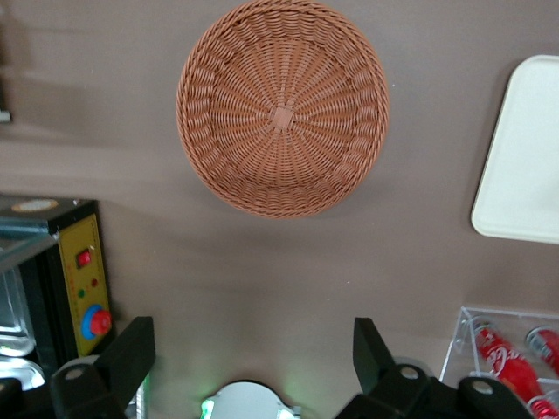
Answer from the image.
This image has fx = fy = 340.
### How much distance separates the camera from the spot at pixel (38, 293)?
47.7 cm

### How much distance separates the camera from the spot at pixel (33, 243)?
43.8 cm

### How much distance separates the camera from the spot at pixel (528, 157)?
50.4 cm

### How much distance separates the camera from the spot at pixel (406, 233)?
55.9 cm

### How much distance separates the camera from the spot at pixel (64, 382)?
10.0 cm

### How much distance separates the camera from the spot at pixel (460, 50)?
47.0 cm

